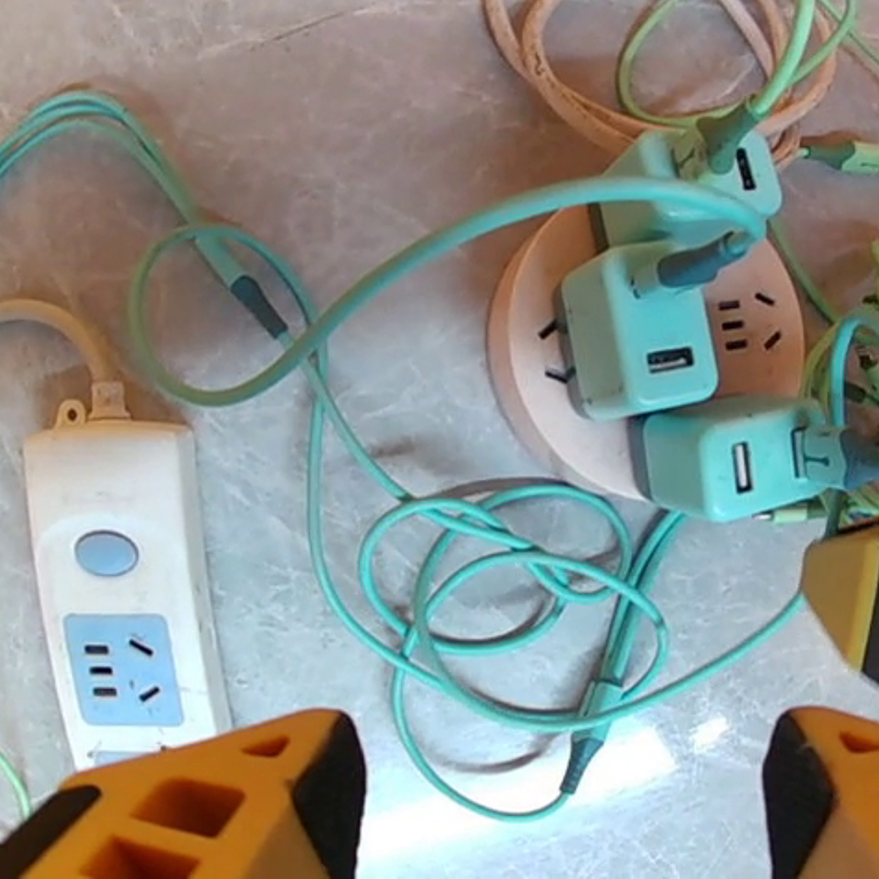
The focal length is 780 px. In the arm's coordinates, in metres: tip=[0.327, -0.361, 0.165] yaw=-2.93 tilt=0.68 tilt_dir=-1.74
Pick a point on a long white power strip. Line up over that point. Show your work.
Long white power strip: pixel (111, 482)
Going straight down, the gripper lands at: (414, 572)
Gap right in the picture ≈ -0.090 m
Gap up in the picture ≈ 0.025 m
Picture right, in the arm's axes = (cos(yaw), sin(yaw)) = (cos(-2.93), sin(-2.93)) = (-0.978, -0.210)
Picture up, in the arm's axes = (-sin(yaw), cos(yaw)) = (0.210, -0.978)
Move = gap right × picture right + gap up × picture up = -0.090 × (-0.978, -0.210) + 0.025 × (0.210, -0.978) = (0.093, -0.006) m
Target = tip + move = (0.327, -0.361) + (0.093, -0.006) = (0.420, -0.367) m
Length of the move = √(0.093² + (-0.006)²) = 0.093 m
Already lined up (within 0.02 m)? 0.093 ≥ 0.02, so no
